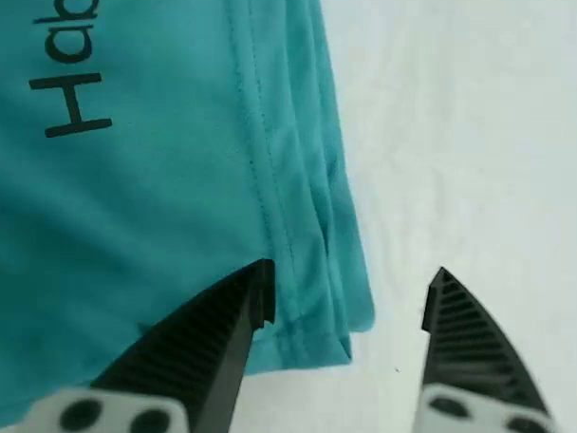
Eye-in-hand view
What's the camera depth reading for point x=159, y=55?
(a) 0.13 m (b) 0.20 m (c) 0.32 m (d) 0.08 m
a
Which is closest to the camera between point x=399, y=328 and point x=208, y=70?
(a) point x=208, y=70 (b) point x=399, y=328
a
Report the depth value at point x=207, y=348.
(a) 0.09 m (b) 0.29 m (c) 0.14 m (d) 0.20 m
a
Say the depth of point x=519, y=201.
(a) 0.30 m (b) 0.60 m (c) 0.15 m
c
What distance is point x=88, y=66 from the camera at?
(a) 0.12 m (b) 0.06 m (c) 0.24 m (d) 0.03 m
a
